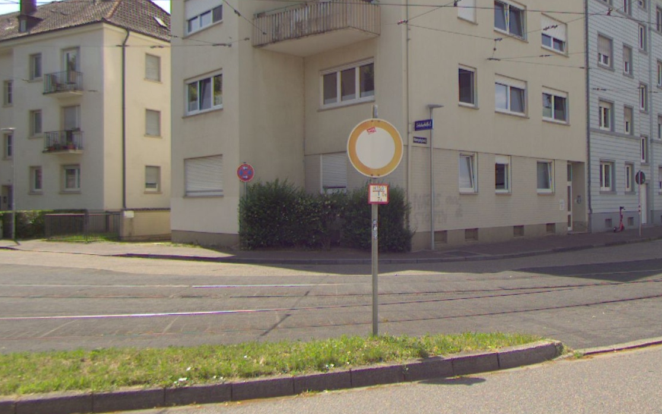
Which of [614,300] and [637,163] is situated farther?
[637,163]

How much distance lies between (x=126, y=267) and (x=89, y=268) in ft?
2.43

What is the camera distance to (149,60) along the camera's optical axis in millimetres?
32924

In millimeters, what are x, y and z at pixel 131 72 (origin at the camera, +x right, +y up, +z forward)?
(-10308, 6782, 31731)

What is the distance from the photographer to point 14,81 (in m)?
33.6

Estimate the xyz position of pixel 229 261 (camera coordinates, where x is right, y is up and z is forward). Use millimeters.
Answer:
(-2612, -1362, 15783)

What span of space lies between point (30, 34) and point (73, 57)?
3.55 meters

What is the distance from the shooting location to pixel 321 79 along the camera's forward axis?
2226 centimetres

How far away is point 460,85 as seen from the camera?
67.8ft

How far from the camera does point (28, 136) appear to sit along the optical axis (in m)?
33.0

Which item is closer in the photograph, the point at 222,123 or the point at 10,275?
the point at 10,275

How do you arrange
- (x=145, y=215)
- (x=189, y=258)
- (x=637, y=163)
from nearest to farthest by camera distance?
1. (x=189, y=258)
2. (x=145, y=215)
3. (x=637, y=163)

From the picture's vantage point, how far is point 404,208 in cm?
1849

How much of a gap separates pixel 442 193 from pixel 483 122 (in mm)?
3617

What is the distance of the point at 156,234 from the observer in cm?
2568

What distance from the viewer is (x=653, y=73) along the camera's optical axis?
106 feet

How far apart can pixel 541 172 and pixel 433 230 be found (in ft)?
26.6

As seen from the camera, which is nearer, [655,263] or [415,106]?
[655,263]

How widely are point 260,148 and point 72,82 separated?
1447 centimetres

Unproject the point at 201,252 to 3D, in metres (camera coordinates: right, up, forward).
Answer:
(-3.96, -1.36, 18.82)

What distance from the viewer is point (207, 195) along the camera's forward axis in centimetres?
2214

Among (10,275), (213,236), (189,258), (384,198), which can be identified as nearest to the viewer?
(10,275)

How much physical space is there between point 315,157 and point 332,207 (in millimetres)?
3038
